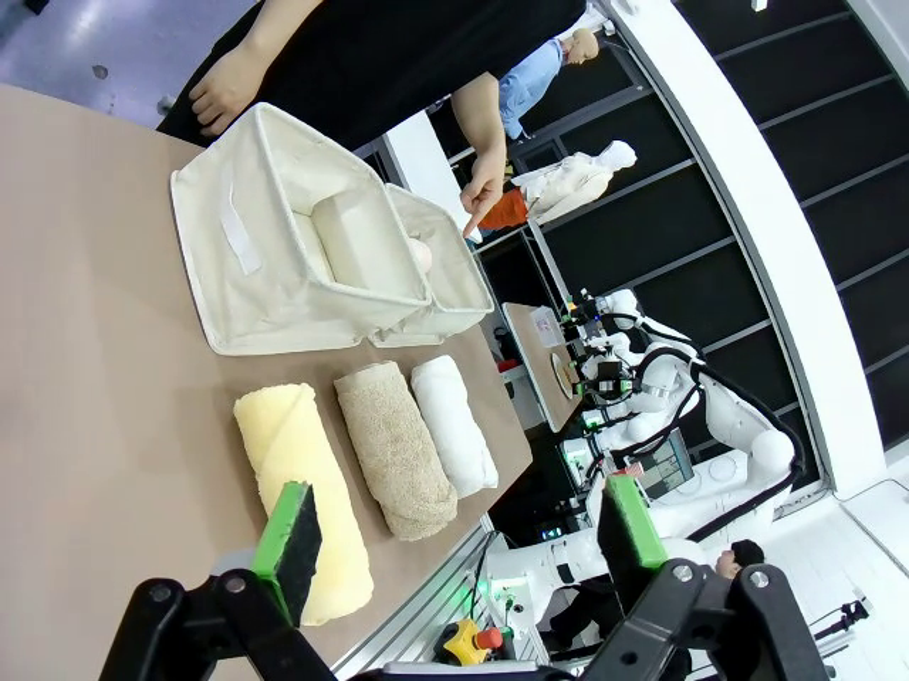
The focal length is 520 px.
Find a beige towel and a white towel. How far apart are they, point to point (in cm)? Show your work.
Beige towel: at (408, 483), depth ≈ 55.9 cm
White towel: at (436, 382), depth ≈ 77.9 cm
Offset across the image ≈ 10.2 cm
Depth offset = 77.9 − 55.9 = 22.0 cm
Straight-line distance = √(offset across the image² + depth offset²) = √(10.2² + 22.0²) = 24.2 cm
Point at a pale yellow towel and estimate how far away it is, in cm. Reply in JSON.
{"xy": [286, 440], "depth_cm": 41.8}
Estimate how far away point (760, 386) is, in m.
3.810
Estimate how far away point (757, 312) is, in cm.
374.5
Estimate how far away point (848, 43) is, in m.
2.820
